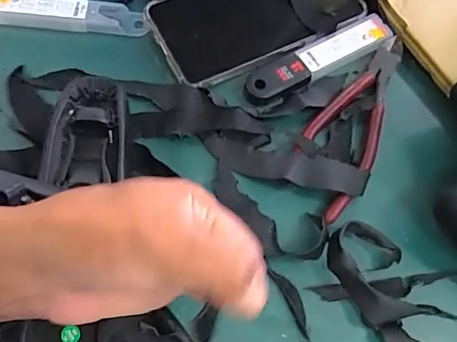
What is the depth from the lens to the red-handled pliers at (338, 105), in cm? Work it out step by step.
Edge pixels: (377, 49), (334, 222)
True size across the line of sight ≈ 13.0 cm
Size in the image = √((377 − 334)² + (222 − 49)²) = 178 px
Focal length ≈ 470 px
Depth = focal length × true size / size in the image = 470 × 13.0 / 178 = 34.3 cm
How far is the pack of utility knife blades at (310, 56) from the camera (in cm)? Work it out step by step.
Edge pixels: (245, 94), (388, 27)
True size across the line of sight ≈ 12.2 cm
Size in the image = √((388 − 245)² + (94 − 27)²) = 158 px
Depth = focal length × true size / size in the image = 470 × 12.2 / 158 = 36.3 cm
